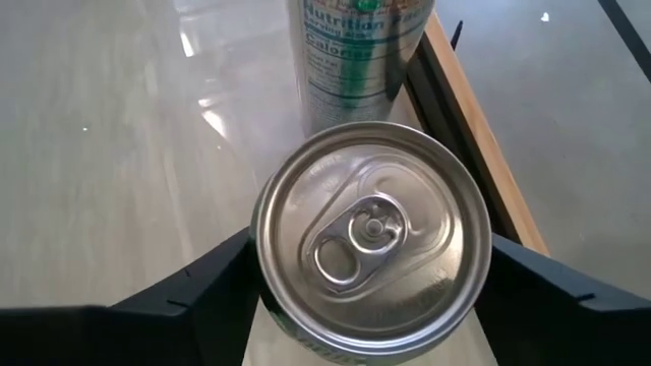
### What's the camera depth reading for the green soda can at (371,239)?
7.8 cm.

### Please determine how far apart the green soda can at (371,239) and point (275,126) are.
15.6 cm.

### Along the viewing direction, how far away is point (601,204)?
21.8 cm.

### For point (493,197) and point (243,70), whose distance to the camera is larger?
Point (243,70).

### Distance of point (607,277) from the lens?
20.6 cm.

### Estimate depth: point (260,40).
23.6 cm.

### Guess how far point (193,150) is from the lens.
21.2 cm.

